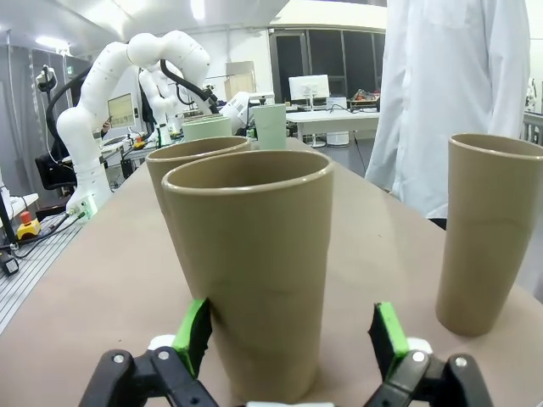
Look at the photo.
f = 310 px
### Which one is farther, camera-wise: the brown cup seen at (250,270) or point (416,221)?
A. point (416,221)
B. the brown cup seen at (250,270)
A

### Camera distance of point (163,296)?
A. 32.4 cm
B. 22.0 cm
A

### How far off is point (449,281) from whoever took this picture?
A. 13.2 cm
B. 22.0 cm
B

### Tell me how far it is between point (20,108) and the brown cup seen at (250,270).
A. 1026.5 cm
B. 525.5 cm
B

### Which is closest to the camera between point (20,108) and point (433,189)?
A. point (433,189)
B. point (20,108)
A

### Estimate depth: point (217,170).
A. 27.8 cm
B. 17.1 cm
B

